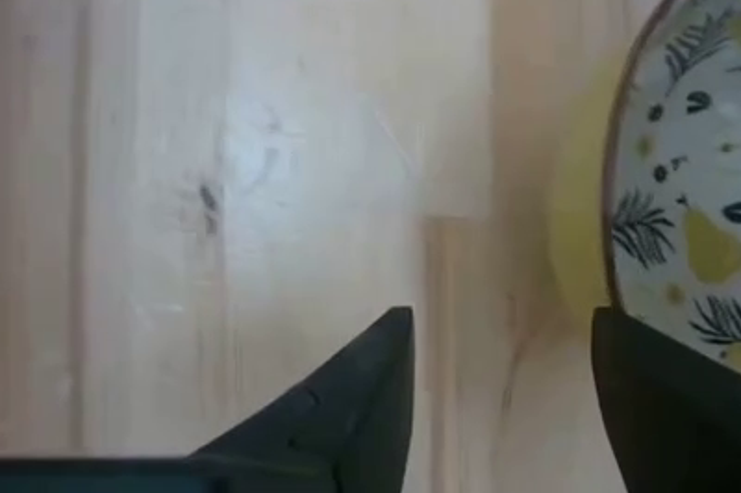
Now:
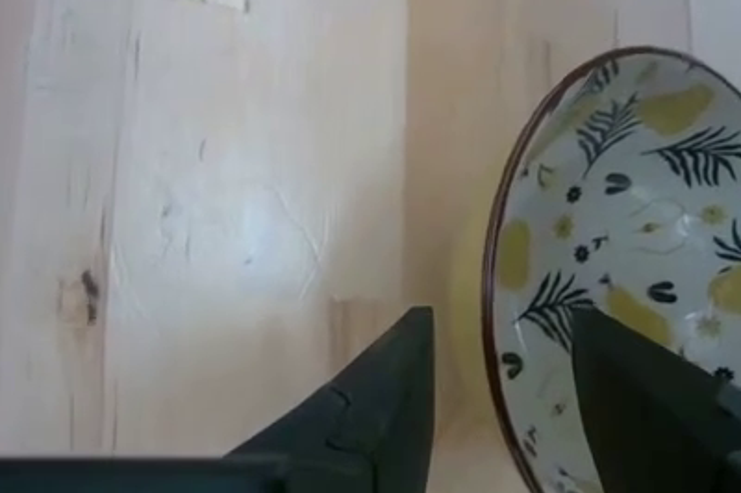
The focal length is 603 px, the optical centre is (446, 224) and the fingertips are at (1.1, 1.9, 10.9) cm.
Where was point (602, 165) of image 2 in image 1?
[686, 83]
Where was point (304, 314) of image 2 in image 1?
[402, 231]
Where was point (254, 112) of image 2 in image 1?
[347, 26]
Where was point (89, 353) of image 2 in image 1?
[211, 262]
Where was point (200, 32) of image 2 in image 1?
out of view
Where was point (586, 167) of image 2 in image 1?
[670, 85]
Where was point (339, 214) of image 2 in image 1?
[433, 135]
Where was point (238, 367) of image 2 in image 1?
[343, 279]
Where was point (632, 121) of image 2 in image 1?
[723, 36]
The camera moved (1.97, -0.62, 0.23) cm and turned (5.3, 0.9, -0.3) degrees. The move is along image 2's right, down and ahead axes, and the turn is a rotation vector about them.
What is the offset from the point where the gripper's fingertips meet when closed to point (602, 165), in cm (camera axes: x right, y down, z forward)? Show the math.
Match in image 1: (686, 83)
Lens distortion: small
Without the rotation = (686, 83) rotated by (-5.3, -0.9, 0.3) degrees = (672, 143)
Disparity in x = 672 - 602 = 70 px
Pixels from centre = 672 - 446 = 226 px
Depth = (focal length * move right - pixels from centre * move ahead) / disparity = (603 * 1.97 - 226 * 0.23) / 70 = (1187.91 - 51.98) / 70 = 1135.93 / 70 = 16.2 cm
Right of the camera = (x - centre x) * depth / focal length = (602 - 446) * 16.2 / 603 = 4.2 cm
Down from the camera = (y - centre y) * depth / focal length = (165 - 224) * 16.2 / 603 = -1.6 cm
From the fingertips = (right, down, depth) - fingertips = (4.2, -1.6, 16.2) - (1.1, 1.9, 10.9) = (3.1, -3.5, 5.3) cm
Between the fingers? no
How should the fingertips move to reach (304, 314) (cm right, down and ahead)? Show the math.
Match in image 1: (402, 231)
Lens distortion: small
Without the rotation = (402, 231) rotated by (-5.3, -0.9, 0.3) degrees = (392, 287)
Disparity in x = 392 - 304 = 88 px
Pixels from centre = 392 - 446 = -54 px
Depth = (focal length * move right - pixels from centre * move ahead) / disparity = (603 * 1.97 - (-54) * 0.23) / 88 = (1187.91 - (-12.42)) / 88 = 1200.33 / 88 = 13.6 cm
Right of the camera = (x - centre x) * depth / focal length = (304 - 446) * 13.6 / 603 = -3.2 cm
Down from the camera = (y - centre y) * depth / focal length = (314 - 224) * 13.6 / 603 = 2.0 cm
From the fingertips = (right, down, depth) - fingertips = (-3.2, 2.0, 13.6) - (1.1, 1.9, 10.9) = (-4.3, 0.1, 2.7) cm
Between the fingers? no
